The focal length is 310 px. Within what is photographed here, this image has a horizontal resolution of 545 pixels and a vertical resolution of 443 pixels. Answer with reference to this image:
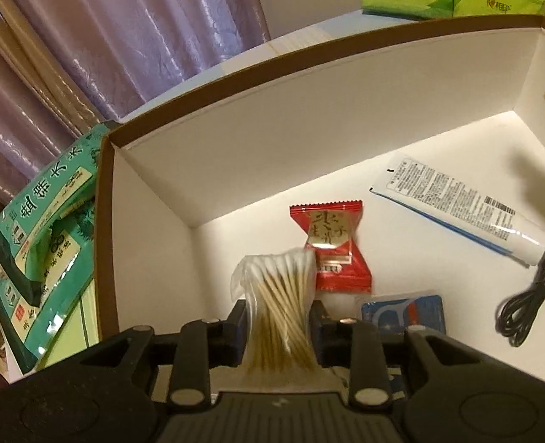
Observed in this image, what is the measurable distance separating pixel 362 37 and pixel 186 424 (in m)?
0.185

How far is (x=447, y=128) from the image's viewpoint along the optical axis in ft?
0.781

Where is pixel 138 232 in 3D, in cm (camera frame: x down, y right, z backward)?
(0.6, -7.2, -16.0)

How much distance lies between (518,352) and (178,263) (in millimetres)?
241

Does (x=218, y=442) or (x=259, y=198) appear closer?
(x=218, y=442)

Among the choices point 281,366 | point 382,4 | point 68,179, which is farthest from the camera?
point 382,4

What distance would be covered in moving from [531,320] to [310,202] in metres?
0.189

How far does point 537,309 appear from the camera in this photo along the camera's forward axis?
14.9 cm

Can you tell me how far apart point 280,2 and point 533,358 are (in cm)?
116.8

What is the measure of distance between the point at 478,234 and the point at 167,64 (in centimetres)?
125.2

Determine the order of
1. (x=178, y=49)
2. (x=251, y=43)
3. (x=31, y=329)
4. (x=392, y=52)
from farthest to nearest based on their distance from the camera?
(x=251, y=43)
(x=178, y=49)
(x=31, y=329)
(x=392, y=52)

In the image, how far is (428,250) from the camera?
0.201 meters

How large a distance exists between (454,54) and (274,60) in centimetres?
12.9

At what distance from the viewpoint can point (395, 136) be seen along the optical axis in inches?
9.04

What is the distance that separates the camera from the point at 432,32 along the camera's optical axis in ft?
0.495

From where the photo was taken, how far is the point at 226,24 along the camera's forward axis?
1056mm

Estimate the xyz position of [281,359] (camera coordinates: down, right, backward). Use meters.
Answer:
(0.062, 0.004, -0.131)

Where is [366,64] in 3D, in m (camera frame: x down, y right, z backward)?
(-0.094, 0.055, -0.164)

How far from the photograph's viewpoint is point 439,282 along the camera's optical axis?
0.619 ft

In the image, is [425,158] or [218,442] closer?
[218,442]

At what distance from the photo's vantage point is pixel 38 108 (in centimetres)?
88.8

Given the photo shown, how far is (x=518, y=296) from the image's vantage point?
15.8 cm
